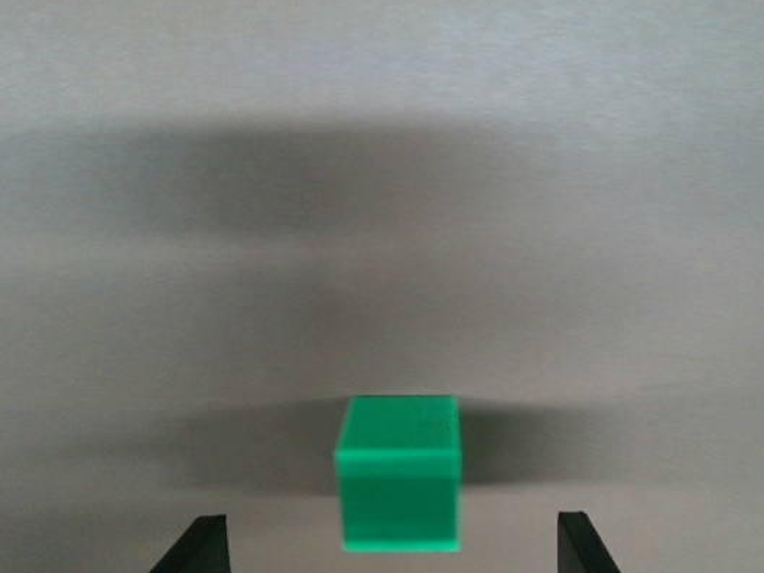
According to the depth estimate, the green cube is fifteen centimetres from the camera.
